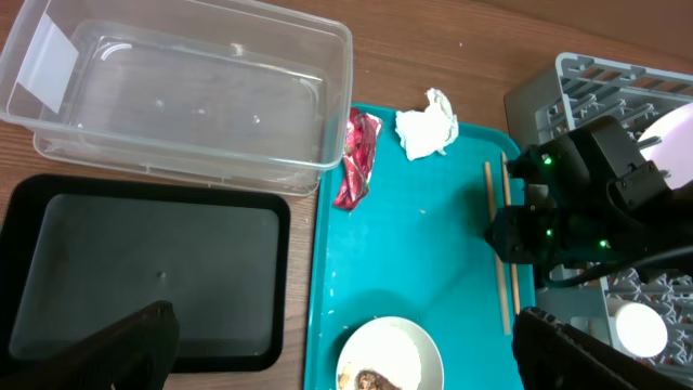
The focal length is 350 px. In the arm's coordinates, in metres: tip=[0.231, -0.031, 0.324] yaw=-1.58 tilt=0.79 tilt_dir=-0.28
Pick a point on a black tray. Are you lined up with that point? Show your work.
Black tray: pixel (126, 244)
Spot straight below the gripper: (271, 307)
Gap right in the picture ≈ -0.161 m
Gap up in the picture ≈ 0.065 m
Picture right, in the arm's axes = (cos(yaw), sin(yaw)) = (cos(-1.58), sin(-1.58)) = (-0.009, -1.000)
Picture up, in the arm's axes = (-sin(yaw), cos(yaw)) = (1.000, -0.009)
Move = gap right × picture right + gap up × picture up = -0.161 × (-0.009, -1.000) + 0.065 × (1.000, -0.009) = (0.066, 0.160) m
New position = tip + move = (0.231, -0.031) + (0.066, 0.160) = (0.297, 0.129) m
Distance to move = √(0.066² + 0.160²) = 0.173 m
Lined up (within 0.02 m)? 0.173 ≥ 0.02, so no
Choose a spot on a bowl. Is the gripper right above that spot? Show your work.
Bowl: pixel (388, 332)
Spot straight below the gripper: (271, 307)
Gap right in the picture ≈ 0.135 m
Gap up in the picture ≈ -0.028 m
Picture right, in the arm's axes = (cos(yaw), sin(yaw)) = (cos(-1.58), sin(-1.58)) = (-0.009, -1.000)
Picture up, in the arm's axes = (-sin(yaw), cos(yaw)) = (1.000, -0.009)
Move = gap right × picture right + gap up × picture up = 0.135 × (-0.009, -1.000) + (-0.028) × (1.000, -0.009) = (-0.029, -0.135) m
New position = tip + move = (0.231, -0.031) + (-0.029, -0.135) = (0.202, -0.166) m
Distance to move = √((-0.029)² + (-0.135)²) = 0.138 m
Lined up (within 0.02 m)? 0.138 ≥ 0.02, so no
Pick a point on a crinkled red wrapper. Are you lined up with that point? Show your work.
Crinkled red wrapper: pixel (364, 126)
Spot straight below the gripper: (271, 307)
Gap right in the picture ≈ 0.104 m
Gap up in the picture ≈ 0.229 m
Picture right, in the arm's axes = (cos(yaw), sin(yaw)) = (cos(-1.58), sin(-1.58)) = (-0.009, -1.000)
Picture up, in the arm's axes = (-sin(yaw), cos(yaw)) = (1.000, -0.009)
Move = gap right × picture right + gap up × picture up = 0.104 × (-0.009, -1.000) + 0.229 × (1.000, -0.009) = (0.228, -0.106) m
New position = tip + move = (0.231, -0.031) + (0.228, -0.106) = (0.459, -0.137) m
Distance to move = √(0.228² + (-0.106)²) = 0.251 m
Lined up (within 0.02 m)? 0.251 ≥ 0.02, so no
